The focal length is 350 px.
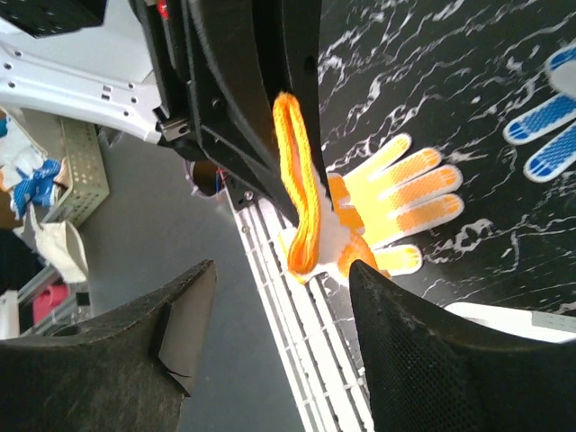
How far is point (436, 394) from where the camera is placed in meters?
0.067

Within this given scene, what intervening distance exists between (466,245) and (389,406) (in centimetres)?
31.4

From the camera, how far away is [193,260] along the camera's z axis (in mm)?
582

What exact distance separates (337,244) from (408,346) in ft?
0.345

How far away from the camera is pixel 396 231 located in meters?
0.405

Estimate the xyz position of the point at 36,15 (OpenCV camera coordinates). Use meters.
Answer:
(-0.149, -0.120, 0.206)

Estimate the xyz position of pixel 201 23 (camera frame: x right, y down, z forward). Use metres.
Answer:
(-0.030, -0.067, 0.119)

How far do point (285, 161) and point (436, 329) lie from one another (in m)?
0.094

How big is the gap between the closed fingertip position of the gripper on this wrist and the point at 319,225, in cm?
2.3

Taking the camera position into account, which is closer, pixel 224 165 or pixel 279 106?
pixel 279 106

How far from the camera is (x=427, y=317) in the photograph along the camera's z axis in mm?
84

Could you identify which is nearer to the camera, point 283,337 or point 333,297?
point 333,297

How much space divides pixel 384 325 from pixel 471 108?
0.365m

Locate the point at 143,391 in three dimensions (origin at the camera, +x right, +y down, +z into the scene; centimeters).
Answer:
(-3.2, 3.8, 7.7)

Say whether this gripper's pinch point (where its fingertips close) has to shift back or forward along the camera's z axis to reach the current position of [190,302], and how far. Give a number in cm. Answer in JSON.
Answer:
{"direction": "back", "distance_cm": 3.6}

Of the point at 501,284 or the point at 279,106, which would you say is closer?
the point at 279,106

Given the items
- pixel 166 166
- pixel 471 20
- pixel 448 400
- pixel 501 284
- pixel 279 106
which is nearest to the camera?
pixel 448 400

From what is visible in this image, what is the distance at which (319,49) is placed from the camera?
511 millimetres

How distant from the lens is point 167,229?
63.3 centimetres

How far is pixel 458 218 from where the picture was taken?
0.375 meters

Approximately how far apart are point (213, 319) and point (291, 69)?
462 millimetres

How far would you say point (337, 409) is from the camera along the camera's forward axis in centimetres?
41.4

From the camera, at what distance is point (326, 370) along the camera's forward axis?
1.409 ft

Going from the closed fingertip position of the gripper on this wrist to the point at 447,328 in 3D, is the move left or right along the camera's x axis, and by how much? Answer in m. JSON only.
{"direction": "right", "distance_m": 0.036}

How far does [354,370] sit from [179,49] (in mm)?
383

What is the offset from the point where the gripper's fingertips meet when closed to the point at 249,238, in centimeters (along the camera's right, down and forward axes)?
(-5.5, 0.7, 37.7)

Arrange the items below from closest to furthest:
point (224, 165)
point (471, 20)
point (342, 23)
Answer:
point (224, 165), point (471, 20), point (342, 23)
